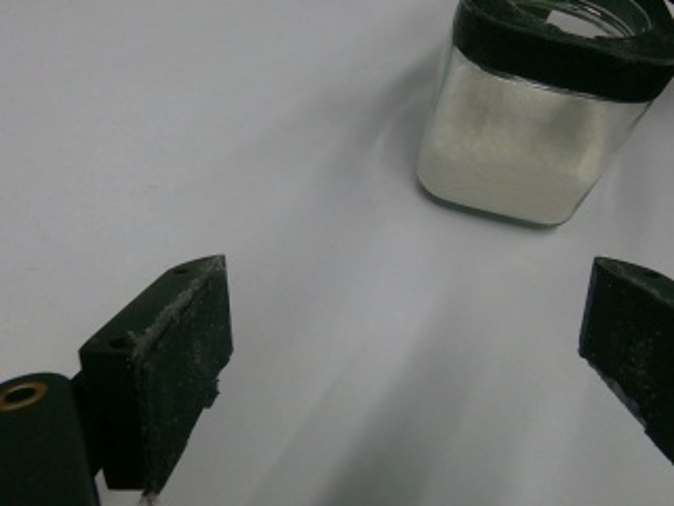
Between the spot at pixel (131, 418) and the spot at pixel (641, 220), which is nearer the lens? Answer in a sentence.

Looking at the spot at pixel (641, 220) and the spot at pixel (131, 418), the camera sits closer to the spot at pixel (131, 418).

Between the jar located at (540, 117) and the spot at pixel (133, 133), which is nearer the lens? Answer in a sentence.

Looking at the spot at pixel (133, 133) and the jar located at (540, 117), the camera sits closer to the jar located at (540, 117).

Between the spot at pixel (630, 182) and the spot at pixel (588, 481), which is nearer the lens? Answer in a sentence.

Looking at the spot at pixel (588, 481) and the spot at pixel (630, 182), the camera sits closer to the spot at pixel (588, 481).

Between the spot at pixel (651, 81) and the spot at pixel (230, 178), which is nearer the lens? Answer in a sentence.

Looking at the spot at pixel (230, 178) and the spot at pixel (651, 81), the camera sits closer to the spot at pixel (651, 81).

Find the real distance, not the image one, between the jar located at (540, 117) and the spot at pixel (630, 182). Answer in a sentence.

From the jar located at (540, 117) to the spot at pixel (630, 182) it is 10.4 cm.

